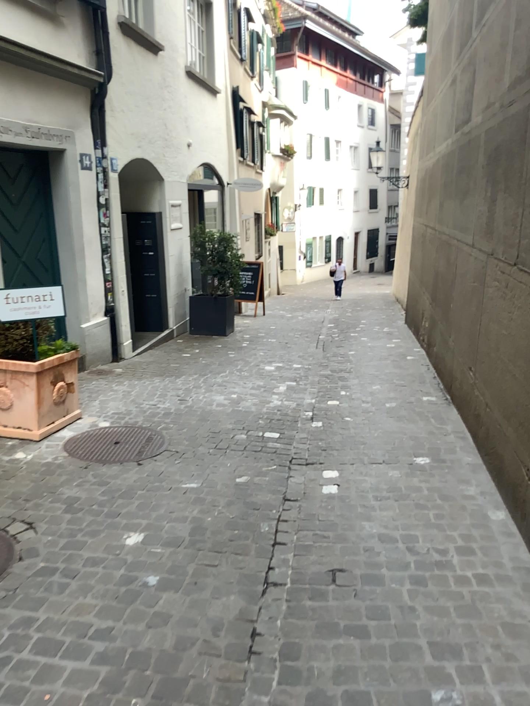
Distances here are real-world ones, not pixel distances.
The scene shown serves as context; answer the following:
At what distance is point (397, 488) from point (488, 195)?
6.78 ft

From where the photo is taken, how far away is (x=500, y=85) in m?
3.69

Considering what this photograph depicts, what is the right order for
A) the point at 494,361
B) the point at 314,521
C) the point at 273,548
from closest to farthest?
the point at 273,548, the point at 314,521, the point at 494,361

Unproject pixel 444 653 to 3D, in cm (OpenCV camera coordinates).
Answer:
(62, 106, 202)

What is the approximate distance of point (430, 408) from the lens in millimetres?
4812

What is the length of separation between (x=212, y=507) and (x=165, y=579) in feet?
2.26

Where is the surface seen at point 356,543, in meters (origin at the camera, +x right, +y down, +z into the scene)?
(0.44, 0.94, 2.78)

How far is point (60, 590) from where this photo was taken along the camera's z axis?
94.2 inches

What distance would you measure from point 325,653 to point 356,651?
0.11 m

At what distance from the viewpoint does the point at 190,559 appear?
264 centimetres

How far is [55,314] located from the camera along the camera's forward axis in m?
4.16

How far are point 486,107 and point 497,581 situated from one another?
9.89ft

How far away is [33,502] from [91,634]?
3.99ft

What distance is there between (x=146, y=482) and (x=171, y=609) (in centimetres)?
123

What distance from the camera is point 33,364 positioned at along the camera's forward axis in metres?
4.08

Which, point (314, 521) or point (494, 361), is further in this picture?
point (494, 361)

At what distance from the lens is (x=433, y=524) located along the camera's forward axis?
2924mm

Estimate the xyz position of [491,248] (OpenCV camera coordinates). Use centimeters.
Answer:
(149, -64, 384)

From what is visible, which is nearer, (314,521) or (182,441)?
(314,521)

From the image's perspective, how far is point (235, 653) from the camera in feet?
6.78

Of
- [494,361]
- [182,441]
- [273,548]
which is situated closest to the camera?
[273,548]

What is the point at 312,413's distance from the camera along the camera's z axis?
4762mm

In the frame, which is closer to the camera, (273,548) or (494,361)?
(273,548)
